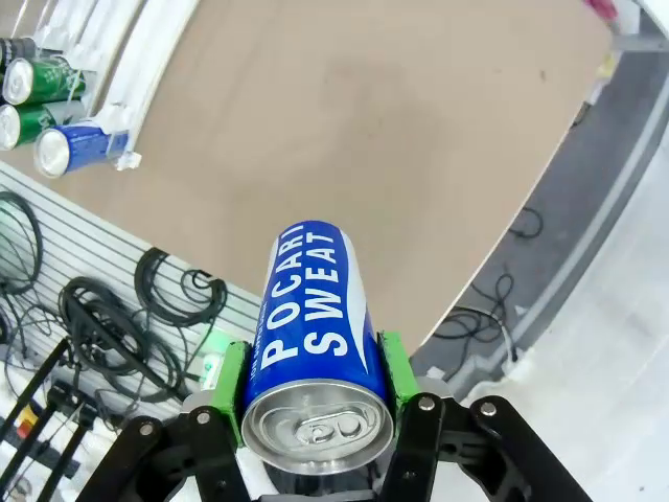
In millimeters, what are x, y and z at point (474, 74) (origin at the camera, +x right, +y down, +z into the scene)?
(167, -225, 404)

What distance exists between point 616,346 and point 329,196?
49.38 inches

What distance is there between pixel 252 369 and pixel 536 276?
1.72 metres

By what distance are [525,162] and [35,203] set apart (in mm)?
880

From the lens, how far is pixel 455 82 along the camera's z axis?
0.41 meters

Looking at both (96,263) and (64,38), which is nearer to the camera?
(64,38)

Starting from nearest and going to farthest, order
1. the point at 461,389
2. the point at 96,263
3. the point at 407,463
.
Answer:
the point at 407,463
the point at 96,263
the point at 461,389

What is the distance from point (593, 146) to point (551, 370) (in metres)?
0.97

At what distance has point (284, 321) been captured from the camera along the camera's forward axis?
5.14 inches

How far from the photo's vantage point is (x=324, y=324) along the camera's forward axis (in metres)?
0.13

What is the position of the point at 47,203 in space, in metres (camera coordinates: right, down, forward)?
(-0.579, -0.114, 0.599)

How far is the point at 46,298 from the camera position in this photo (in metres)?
0.69

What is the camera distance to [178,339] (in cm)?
72.3

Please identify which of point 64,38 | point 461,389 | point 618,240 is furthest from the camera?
point 461,389

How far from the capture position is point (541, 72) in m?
0.40

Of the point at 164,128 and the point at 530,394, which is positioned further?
the point at 530,394

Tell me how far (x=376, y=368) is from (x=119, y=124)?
435 mm

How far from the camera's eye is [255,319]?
706 millimetres

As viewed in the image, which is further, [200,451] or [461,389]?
[461,389]

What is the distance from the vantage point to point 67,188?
0.45 metres

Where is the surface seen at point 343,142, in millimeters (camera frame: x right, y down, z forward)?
(8, -140, 439)

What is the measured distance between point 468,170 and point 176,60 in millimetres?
391

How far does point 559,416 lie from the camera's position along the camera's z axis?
3.887 feet
